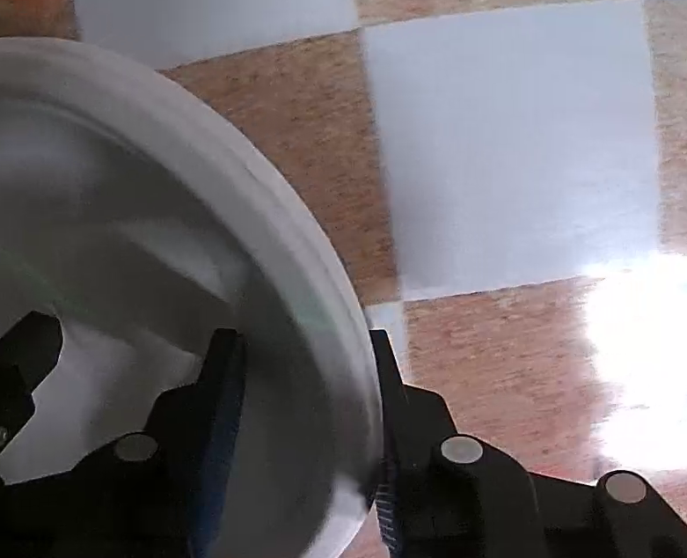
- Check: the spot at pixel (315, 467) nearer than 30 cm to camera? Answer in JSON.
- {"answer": true}
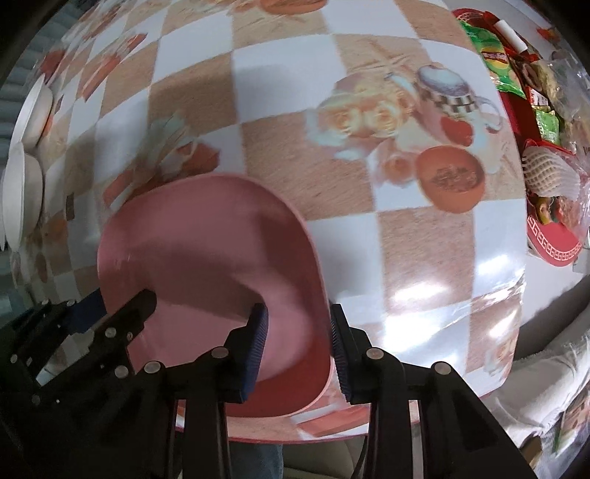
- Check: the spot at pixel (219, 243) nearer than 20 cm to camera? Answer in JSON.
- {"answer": true}
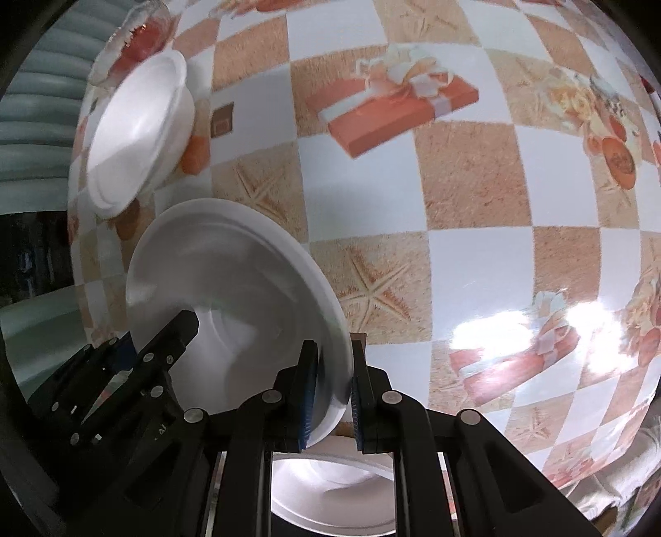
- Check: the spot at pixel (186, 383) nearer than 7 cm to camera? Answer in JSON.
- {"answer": false}
